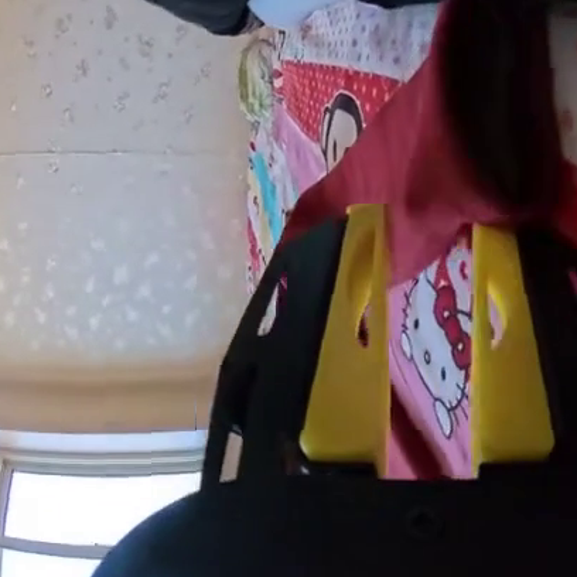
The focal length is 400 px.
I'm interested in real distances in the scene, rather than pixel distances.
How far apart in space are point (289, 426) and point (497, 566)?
4.2cm

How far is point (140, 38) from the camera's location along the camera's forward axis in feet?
4.425

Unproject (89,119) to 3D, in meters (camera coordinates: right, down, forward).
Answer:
(-0.868, -0.637, 1.510)

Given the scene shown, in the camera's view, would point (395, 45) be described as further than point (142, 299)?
No

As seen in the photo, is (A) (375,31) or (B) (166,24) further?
(B) (166,24)

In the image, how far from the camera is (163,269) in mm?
1939

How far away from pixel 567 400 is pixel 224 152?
1.721 meters

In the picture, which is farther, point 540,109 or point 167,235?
point 167,235

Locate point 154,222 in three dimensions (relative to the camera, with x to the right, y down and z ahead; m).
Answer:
(-0.616, -0.274, 1.796)

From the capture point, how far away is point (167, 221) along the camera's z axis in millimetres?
1801

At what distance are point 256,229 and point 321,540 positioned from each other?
4.582ft

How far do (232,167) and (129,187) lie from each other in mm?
469

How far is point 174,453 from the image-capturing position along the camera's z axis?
225.3 cm

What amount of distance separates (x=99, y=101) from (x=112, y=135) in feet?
0.488

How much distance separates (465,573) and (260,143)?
1.410 metres

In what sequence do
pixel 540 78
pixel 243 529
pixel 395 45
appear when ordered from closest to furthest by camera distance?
1. pixel 243 529
2. pixel 540 78
3. pixel 395 45

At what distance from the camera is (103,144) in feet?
5.169

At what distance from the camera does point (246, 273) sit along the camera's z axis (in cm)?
199.4

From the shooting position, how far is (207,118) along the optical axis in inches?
61.14

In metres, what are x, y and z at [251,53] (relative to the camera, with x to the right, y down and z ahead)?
(-0.160, -0.724, 1.136)

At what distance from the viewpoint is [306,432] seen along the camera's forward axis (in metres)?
0.071

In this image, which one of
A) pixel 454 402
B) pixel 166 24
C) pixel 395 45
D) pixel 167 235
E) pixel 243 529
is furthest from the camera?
pixel 167 235

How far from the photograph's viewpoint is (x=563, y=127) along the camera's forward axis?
0.106 meters
